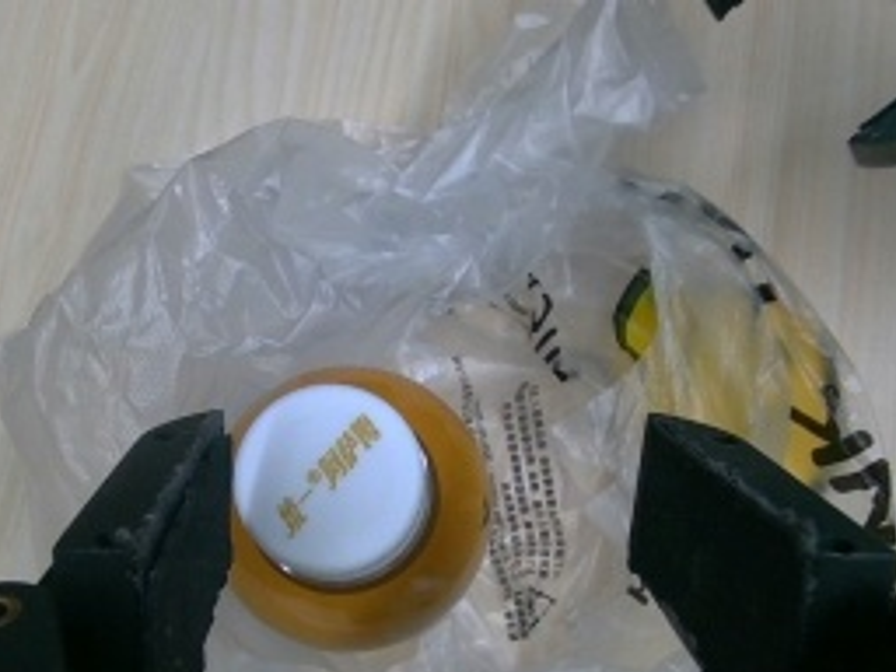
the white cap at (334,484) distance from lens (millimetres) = 115
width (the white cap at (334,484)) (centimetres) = 3.1
